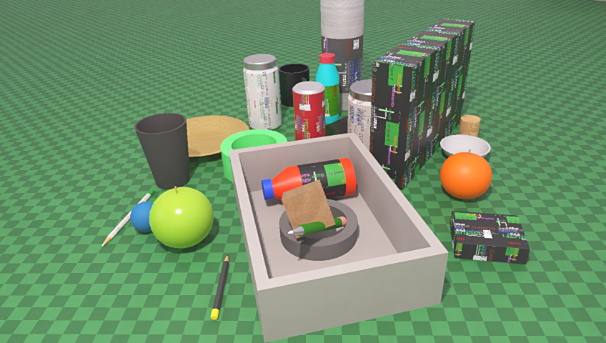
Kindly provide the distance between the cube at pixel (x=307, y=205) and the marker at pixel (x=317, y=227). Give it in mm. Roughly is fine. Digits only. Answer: 30
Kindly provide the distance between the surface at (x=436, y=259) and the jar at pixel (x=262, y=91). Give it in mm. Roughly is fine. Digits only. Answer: 510
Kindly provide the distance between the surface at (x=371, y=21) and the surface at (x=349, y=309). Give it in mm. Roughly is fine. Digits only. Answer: 1432
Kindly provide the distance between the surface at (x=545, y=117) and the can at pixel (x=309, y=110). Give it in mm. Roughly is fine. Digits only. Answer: 512
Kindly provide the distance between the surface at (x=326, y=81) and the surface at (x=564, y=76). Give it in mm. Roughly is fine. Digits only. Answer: 638
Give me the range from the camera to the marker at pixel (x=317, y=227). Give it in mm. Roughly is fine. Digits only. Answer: 551
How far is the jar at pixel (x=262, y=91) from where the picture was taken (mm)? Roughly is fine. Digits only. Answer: 865
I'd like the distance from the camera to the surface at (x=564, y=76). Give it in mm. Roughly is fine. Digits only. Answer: 1112
